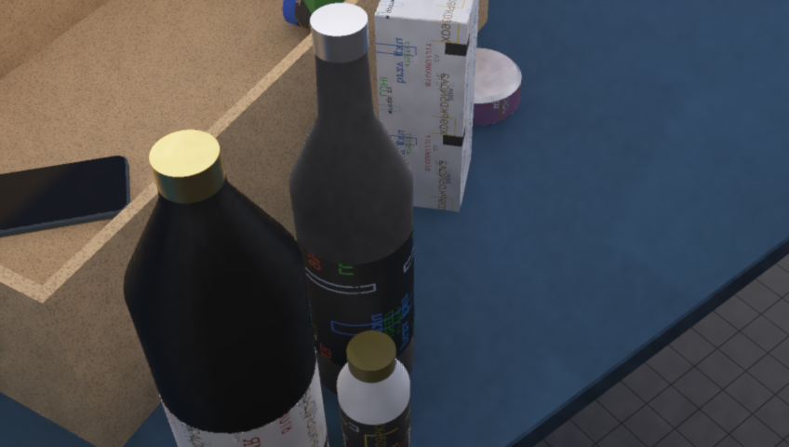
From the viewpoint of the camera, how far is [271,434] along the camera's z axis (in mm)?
493

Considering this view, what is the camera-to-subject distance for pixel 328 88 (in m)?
0.501

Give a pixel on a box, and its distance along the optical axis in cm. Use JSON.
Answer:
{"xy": [429, 91], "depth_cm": 71.7}

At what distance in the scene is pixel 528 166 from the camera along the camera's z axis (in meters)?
0.845

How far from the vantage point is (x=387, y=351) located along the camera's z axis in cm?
56.4

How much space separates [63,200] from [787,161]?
647mm

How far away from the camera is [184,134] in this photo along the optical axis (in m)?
0.408

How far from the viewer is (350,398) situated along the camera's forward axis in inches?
22.68

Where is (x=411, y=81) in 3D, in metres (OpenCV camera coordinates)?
(0.013, -0.109, 0.713)

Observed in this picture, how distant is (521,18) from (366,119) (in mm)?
537

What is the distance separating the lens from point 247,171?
0.673m

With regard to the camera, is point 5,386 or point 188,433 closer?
point 188,433

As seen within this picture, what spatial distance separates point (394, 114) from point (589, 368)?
24.8 centimetres

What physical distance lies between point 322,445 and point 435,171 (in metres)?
0.294

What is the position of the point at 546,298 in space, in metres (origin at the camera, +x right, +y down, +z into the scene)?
(0.121, 0.060, 0.738)

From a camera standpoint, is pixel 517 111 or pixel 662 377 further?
pixel 662 377

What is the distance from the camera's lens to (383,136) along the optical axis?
53.7 cm
